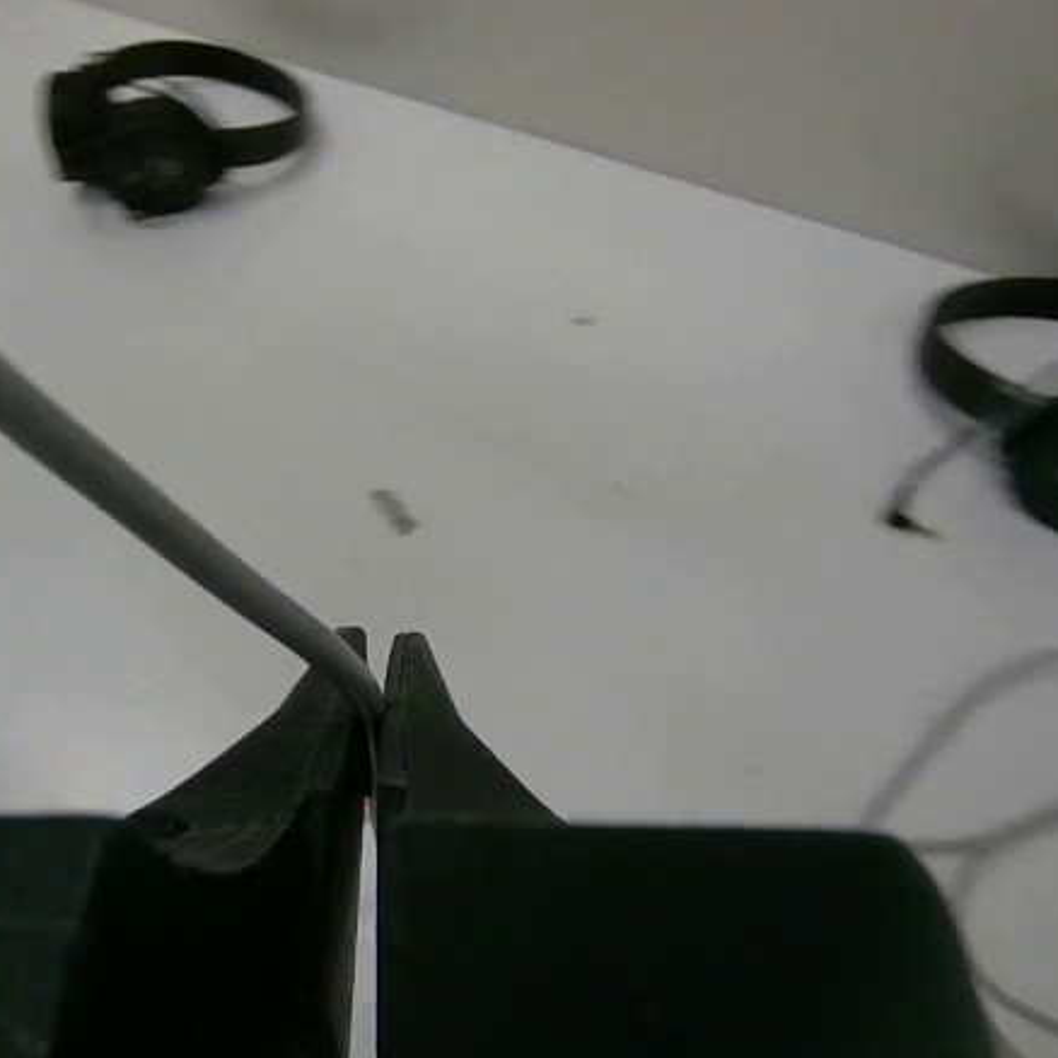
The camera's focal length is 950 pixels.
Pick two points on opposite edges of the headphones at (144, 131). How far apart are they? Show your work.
Physical span ≈ 17.3 cm
Edges: (55, 157), (301, 87)
Span in the image = √((301 - 55)² + (157 - 87)²) = 256 px
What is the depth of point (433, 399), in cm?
51.8
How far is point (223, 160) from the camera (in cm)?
59.1
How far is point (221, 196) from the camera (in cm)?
61.8
